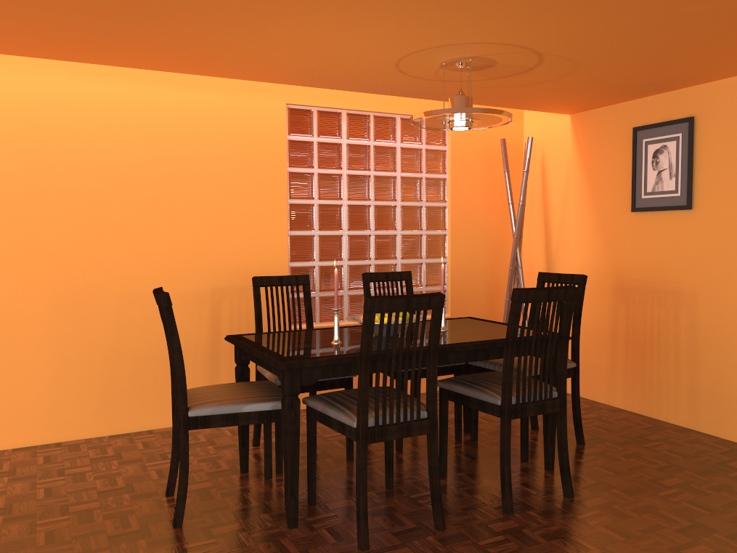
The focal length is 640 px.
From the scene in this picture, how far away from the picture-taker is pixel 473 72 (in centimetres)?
289

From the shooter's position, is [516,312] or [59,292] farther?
[59,292]

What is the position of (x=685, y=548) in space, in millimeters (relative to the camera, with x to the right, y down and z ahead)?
(994, 853, 2023)

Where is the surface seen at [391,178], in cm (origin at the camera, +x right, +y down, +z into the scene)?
(14, -59, 388)

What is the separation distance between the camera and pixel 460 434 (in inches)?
121

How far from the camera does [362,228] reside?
381 centimetres

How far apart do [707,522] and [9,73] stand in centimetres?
339

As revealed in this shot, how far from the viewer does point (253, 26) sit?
7.35ft

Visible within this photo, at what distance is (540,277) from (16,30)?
8.07 ft

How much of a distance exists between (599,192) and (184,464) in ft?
9.01

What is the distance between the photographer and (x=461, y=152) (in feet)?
13.4

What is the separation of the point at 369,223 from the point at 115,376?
5.34 feet

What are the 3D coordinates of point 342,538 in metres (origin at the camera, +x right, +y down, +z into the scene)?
(-0.09, 0.86, 2.10)

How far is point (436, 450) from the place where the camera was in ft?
7.10

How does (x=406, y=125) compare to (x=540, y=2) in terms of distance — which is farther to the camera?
(x=406, y=125)

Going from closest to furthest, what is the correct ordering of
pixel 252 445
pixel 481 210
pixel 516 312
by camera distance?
1. pixel 516 312
2. pixel 252 445
3. pixel 481 210

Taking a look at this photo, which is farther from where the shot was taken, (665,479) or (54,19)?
(665,479)

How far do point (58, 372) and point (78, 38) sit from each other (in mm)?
1576

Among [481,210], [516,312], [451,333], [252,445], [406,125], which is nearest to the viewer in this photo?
[516,312]

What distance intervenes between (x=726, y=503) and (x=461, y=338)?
1126 mm

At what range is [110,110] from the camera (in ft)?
10.3

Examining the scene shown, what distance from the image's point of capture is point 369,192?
382cm

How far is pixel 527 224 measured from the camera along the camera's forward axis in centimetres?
430
